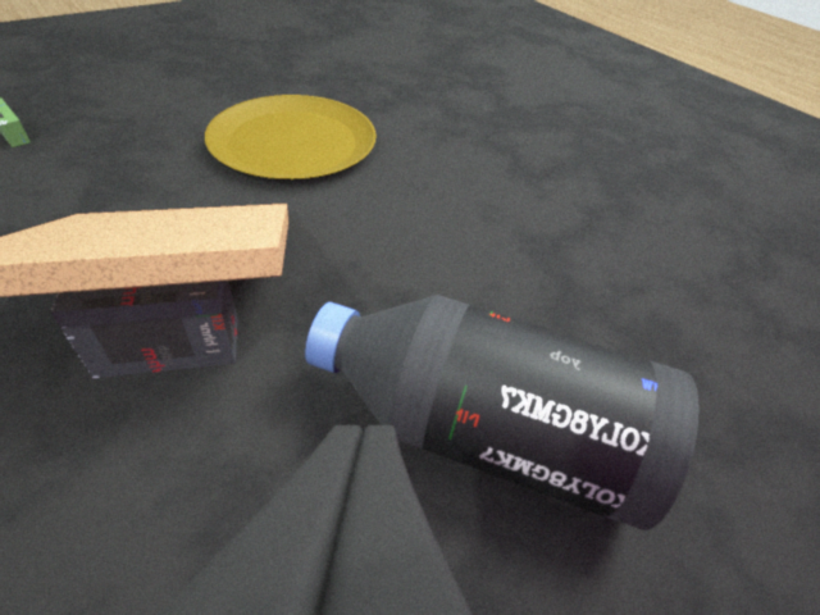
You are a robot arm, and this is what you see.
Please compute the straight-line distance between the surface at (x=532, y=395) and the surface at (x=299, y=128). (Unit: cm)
32.9 cm.
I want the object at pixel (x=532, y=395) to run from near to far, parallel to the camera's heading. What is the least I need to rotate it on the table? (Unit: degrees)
75°.
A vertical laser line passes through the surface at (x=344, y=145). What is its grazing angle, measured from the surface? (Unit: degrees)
90°.
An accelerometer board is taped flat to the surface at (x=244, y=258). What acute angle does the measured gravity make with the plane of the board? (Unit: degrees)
29°.
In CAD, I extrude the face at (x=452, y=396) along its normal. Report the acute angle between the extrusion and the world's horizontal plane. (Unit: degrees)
42°.
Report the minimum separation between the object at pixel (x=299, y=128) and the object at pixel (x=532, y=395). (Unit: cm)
15.5 cm.
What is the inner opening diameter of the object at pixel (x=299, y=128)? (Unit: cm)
12.9 cm.
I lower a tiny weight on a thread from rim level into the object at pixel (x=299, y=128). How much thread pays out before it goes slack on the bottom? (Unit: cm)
0.7 cm.
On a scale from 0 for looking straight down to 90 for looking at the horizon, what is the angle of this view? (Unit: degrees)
44°.
